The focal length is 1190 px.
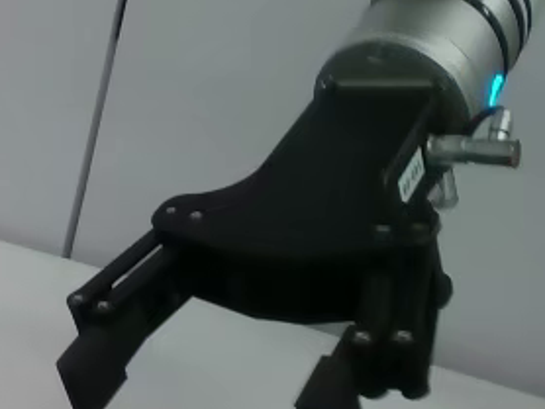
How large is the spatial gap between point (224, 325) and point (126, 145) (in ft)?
0.473

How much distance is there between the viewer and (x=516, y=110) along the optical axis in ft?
2.604

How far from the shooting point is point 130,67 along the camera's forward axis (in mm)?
814

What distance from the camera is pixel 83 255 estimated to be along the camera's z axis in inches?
33.23

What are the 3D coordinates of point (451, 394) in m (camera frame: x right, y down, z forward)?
(0.113, 0.120, 0.774)

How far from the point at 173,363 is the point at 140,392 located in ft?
0.173

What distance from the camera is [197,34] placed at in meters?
0.804

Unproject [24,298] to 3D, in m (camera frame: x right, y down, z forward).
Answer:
(-0.155, 0.059, 0.748)

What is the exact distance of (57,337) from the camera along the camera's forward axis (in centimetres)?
70.4

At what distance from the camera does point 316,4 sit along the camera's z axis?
2.598 ft

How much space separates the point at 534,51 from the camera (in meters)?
0.784

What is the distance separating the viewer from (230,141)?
0.818 meters

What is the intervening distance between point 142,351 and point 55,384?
0.274 ft

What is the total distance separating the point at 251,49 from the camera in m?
0.803

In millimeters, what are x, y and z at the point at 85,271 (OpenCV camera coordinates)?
(-129, 46, 823)
